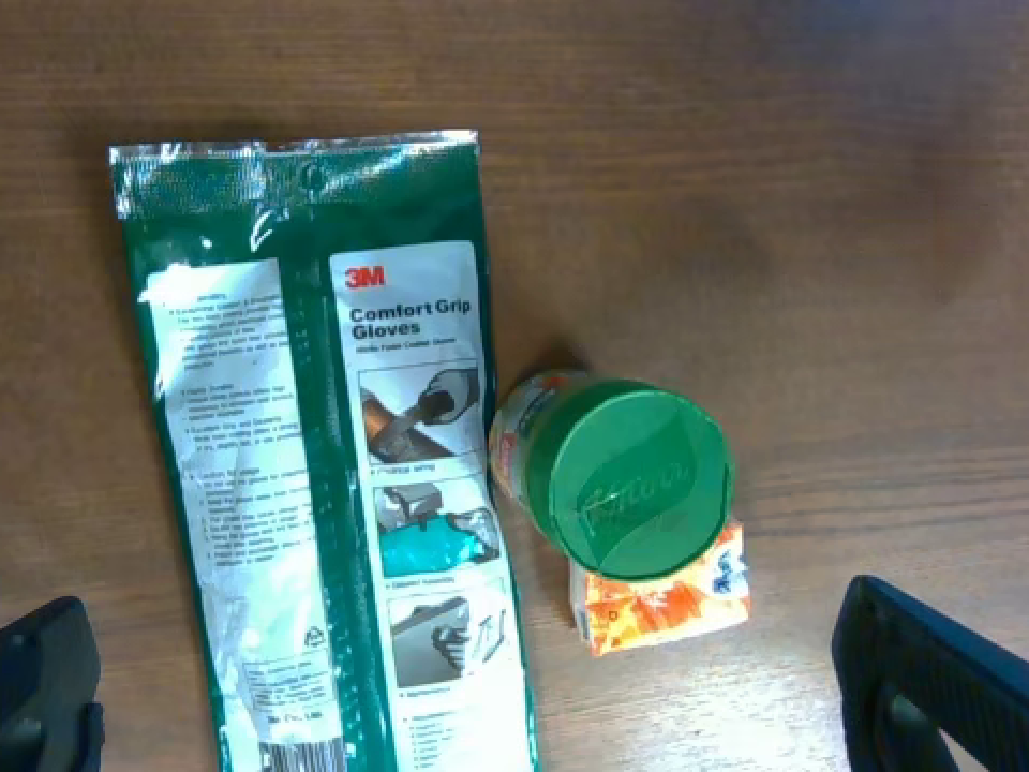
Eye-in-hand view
Question: Which arrow key, right or left, moves a cursor on this image from the green-lidded jar toward the packet at pixel column 307, row 245?
[A] left
[B] right
Answer: A

Question: Which way would a fan aimed from the green-lidded jar at the packet at pixel column 307, row 245 push the air, left or right as seen by the camera?
[A] right
[B] left
Answer: B

